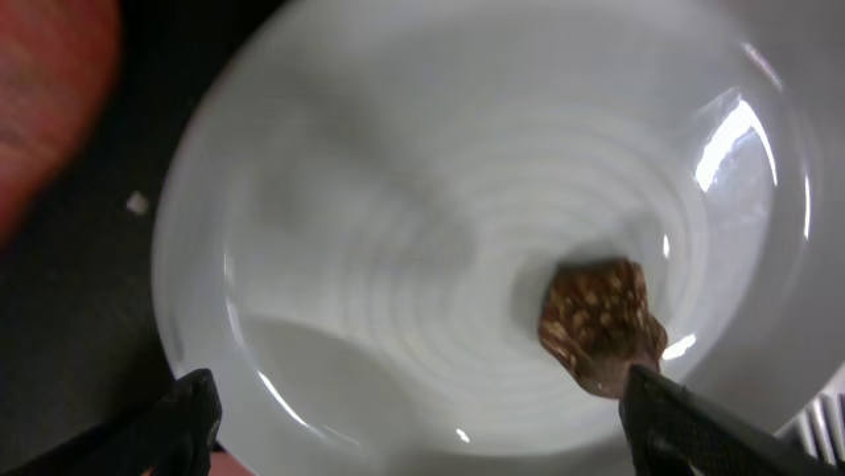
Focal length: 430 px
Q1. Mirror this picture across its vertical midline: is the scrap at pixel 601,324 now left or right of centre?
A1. left

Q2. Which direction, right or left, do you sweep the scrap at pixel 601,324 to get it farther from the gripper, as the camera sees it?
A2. right

